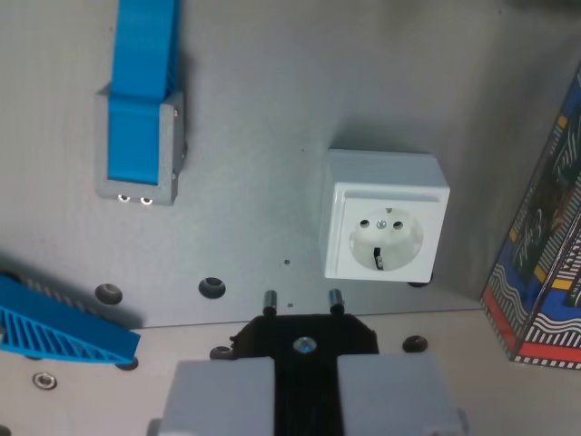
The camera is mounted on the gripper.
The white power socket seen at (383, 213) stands 52 mm high.
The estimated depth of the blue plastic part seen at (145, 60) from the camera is 270 mm.
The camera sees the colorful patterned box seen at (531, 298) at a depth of 313 mm.
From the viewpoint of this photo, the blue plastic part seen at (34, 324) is 343 mm away.
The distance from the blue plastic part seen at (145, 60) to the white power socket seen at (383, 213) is 148 mm.
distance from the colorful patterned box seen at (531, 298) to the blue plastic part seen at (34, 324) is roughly 298 mm
